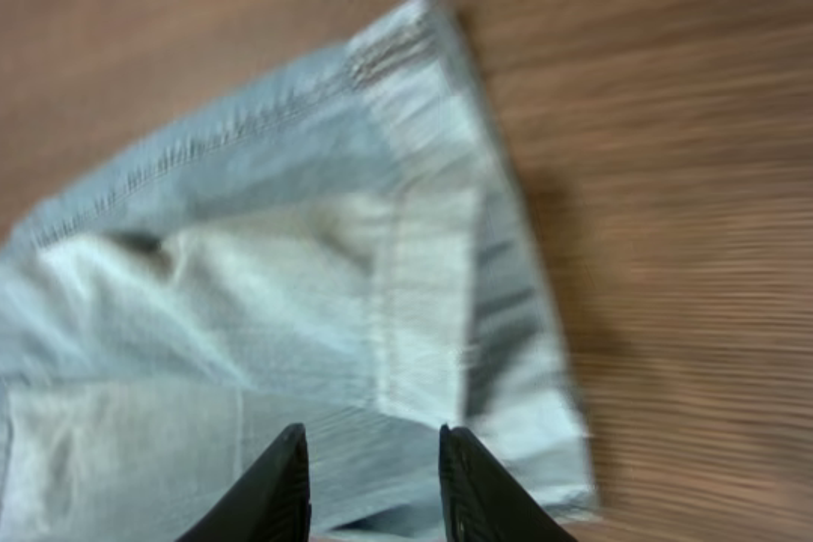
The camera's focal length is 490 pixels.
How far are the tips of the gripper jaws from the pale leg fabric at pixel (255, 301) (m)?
0.137m.
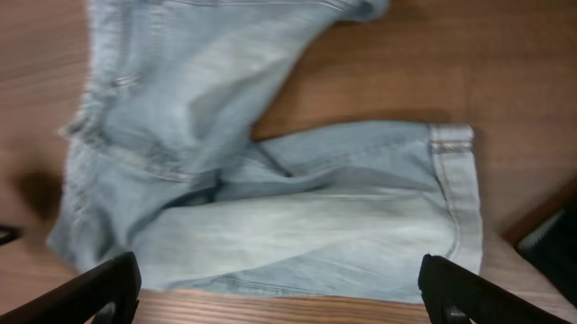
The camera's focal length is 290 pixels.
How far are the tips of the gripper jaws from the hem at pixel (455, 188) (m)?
0.236m.
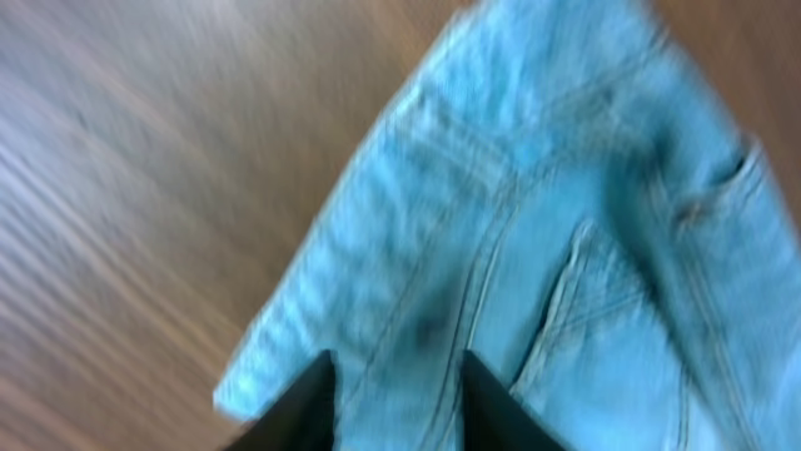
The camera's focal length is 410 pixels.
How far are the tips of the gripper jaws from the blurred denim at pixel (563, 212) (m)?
0.126m.
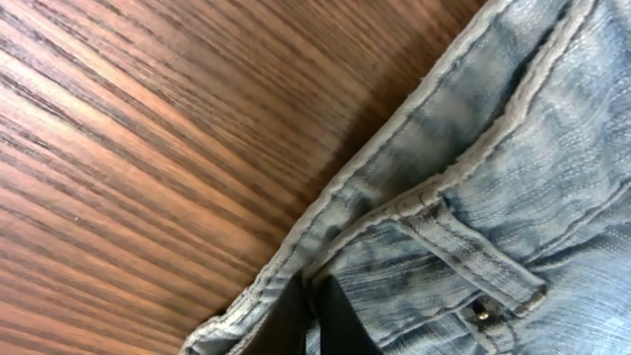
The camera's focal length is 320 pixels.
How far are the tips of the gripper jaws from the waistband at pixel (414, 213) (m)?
0.039m.
